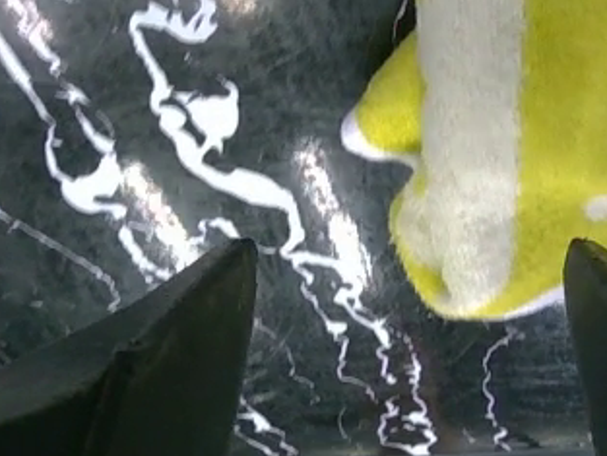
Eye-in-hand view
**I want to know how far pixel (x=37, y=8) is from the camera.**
Approx. 17.8 cm

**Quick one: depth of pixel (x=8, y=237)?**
Approx. 24.5 cm

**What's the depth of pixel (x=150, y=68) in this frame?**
Approx. 18.6 cm

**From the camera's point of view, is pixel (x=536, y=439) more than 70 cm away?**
No

